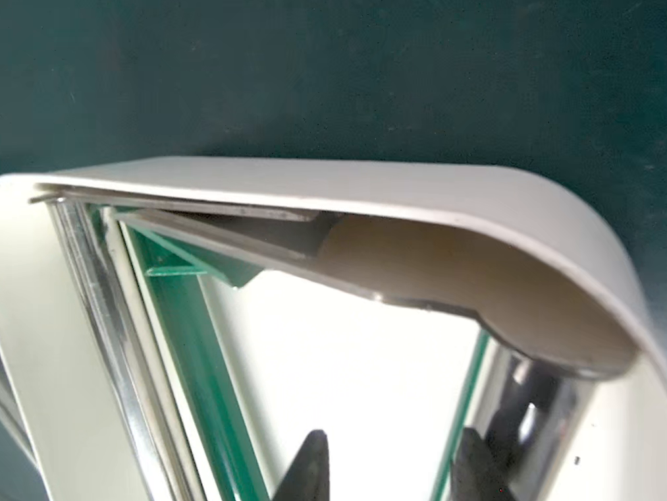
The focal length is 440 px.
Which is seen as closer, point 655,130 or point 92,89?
point 655,130

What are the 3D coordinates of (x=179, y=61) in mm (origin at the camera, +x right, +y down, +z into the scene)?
(-73, -85, 213)

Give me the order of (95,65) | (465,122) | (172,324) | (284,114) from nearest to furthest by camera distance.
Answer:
(465,122), (284,114), (172,324), (95,65)

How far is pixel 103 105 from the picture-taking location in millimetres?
251

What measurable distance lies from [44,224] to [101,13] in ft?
0.35

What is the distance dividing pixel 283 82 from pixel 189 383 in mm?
138

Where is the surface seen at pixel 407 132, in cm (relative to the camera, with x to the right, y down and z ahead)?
(2.9, -4.3, 16.7)

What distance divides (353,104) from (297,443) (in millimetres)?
174

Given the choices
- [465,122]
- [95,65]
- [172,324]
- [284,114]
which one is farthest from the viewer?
[95,65]

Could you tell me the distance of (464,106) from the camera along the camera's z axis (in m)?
0.15

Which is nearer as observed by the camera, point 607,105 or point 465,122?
point 607,105

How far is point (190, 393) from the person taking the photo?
0.737 ft

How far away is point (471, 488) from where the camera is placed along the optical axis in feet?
0.26

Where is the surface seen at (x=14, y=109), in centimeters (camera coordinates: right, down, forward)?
(-20.1, -8.5, 29.6)

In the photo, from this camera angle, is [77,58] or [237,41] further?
[77,58]

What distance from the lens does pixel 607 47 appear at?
0.409ft

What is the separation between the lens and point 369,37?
162mm

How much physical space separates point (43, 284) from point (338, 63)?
158mm

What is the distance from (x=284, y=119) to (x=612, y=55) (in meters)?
0.13

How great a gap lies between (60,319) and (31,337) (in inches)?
0.47

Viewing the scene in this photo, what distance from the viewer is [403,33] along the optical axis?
0.508 ft

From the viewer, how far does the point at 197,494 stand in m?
0.23

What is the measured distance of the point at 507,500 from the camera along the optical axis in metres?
0.07
